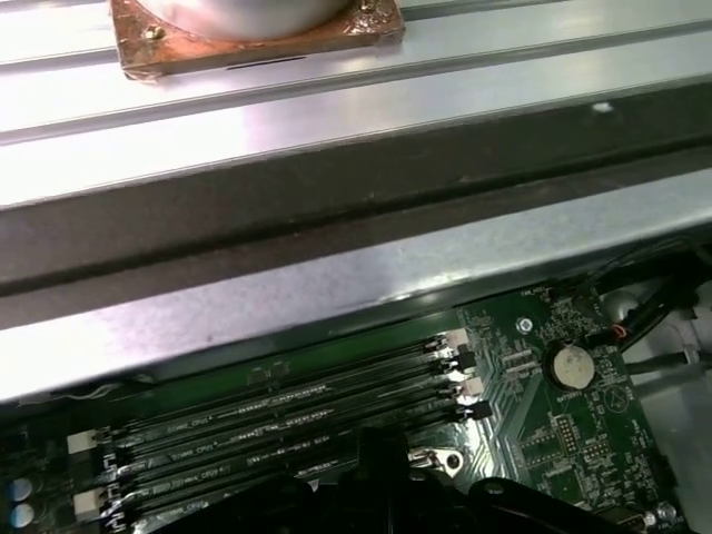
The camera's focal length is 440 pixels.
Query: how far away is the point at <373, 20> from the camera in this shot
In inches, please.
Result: 10.0
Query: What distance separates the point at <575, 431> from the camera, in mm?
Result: 199
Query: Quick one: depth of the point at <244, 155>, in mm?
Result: 231
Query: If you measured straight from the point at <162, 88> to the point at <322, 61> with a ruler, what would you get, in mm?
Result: 89
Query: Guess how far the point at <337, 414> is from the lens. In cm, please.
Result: 18.6
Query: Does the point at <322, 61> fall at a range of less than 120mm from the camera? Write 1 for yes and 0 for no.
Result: 0
